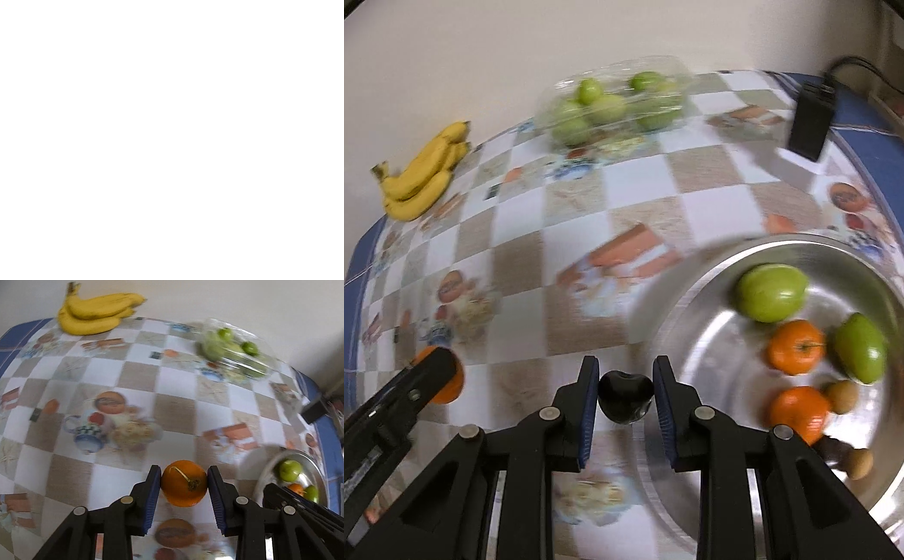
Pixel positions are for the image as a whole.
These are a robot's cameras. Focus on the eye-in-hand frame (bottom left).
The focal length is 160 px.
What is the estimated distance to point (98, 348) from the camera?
0.278m

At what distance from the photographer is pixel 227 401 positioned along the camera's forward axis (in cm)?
27.5

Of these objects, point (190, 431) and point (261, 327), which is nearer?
point (190, 431)

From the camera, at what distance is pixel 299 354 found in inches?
15.15

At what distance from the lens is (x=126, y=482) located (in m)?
0.182

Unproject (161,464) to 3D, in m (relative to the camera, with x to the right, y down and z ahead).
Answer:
(-0.014, 0.056, 0.202)

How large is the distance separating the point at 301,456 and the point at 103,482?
322 mm

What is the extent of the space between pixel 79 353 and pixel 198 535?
0.363 m

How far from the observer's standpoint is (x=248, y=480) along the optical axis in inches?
8.33

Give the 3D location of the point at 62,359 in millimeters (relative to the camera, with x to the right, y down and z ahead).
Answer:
(-217, -120, 249)

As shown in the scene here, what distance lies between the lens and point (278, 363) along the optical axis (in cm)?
40.3

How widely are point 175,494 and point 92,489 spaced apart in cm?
12.3

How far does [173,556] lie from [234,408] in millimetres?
250

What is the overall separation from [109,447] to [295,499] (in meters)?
0.217

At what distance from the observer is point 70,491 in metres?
0.159

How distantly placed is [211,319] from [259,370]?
166 mm

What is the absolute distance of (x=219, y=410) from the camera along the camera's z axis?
0.260 metres

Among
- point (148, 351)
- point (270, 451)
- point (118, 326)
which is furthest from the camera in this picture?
point (118, 326)

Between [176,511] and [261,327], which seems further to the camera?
[261,327]

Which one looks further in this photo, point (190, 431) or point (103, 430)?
point (190, 431)

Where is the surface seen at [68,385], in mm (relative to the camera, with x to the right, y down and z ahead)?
(-173, -59, 227)

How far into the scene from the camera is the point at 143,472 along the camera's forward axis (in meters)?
0.192

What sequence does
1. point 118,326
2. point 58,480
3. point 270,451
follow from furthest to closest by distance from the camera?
point 118,326
point 270,451
point 58,480
